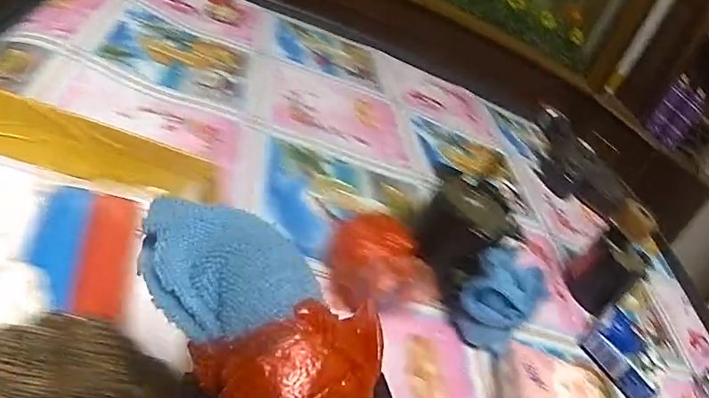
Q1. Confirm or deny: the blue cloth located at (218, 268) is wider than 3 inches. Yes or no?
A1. No

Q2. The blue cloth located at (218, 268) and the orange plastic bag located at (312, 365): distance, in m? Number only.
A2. 0.029

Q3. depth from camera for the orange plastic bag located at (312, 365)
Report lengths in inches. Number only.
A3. 3.9

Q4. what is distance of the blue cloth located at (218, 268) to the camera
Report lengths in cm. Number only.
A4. 11.2

